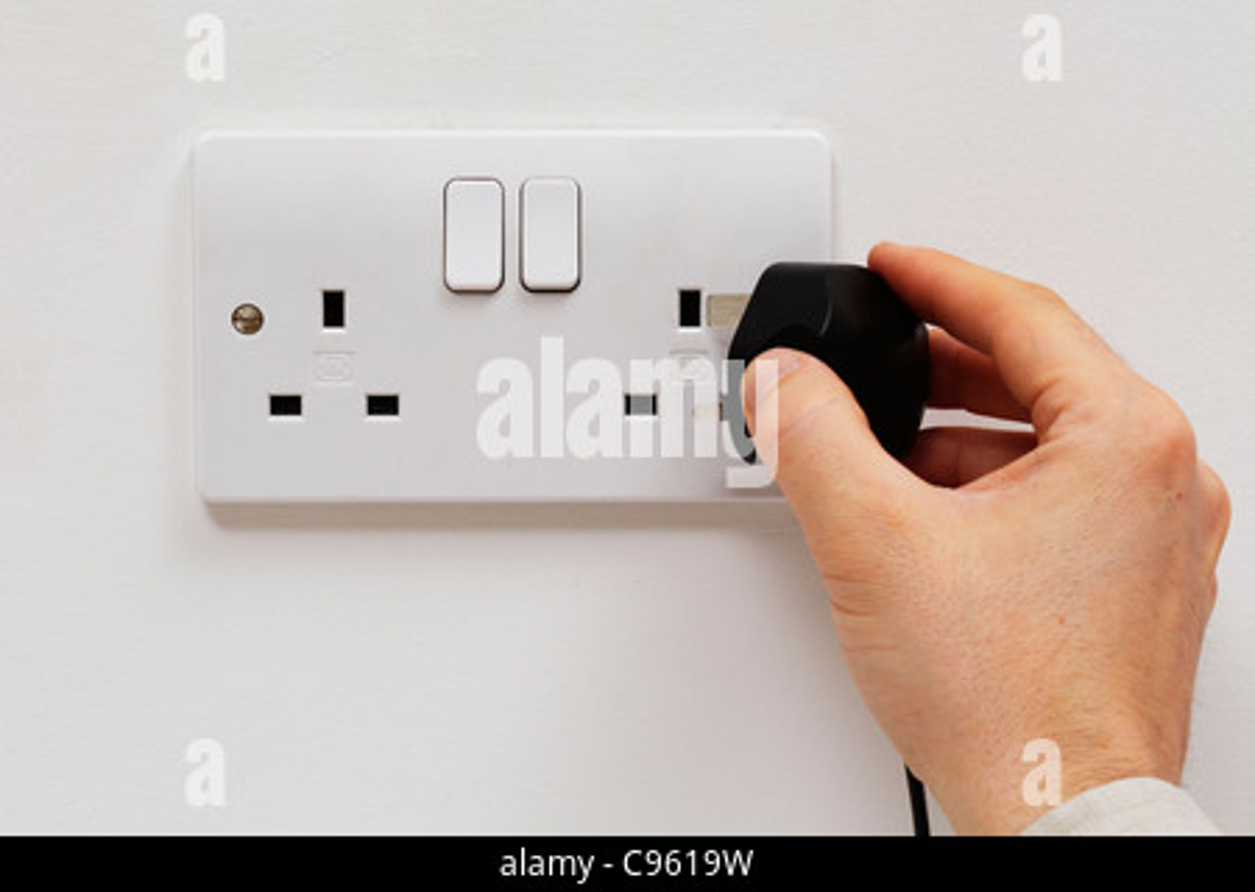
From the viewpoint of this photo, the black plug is 33 centimetres away.
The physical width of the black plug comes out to 5 centimetres.
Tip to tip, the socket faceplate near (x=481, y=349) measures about 15 centimetres.
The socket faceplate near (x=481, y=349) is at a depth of 36 centimetres.
